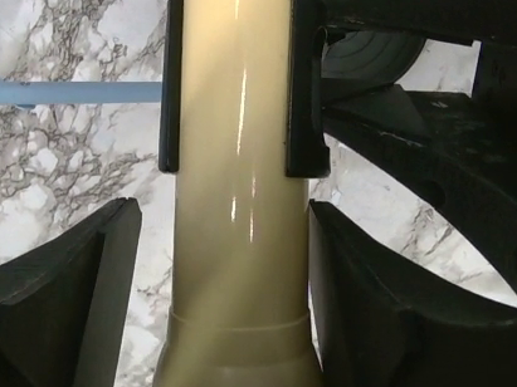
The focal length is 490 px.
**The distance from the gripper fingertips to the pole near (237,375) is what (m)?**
Roughly 0.053 m.

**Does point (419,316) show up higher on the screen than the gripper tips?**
No.

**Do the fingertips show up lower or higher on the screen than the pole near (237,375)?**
Higher.

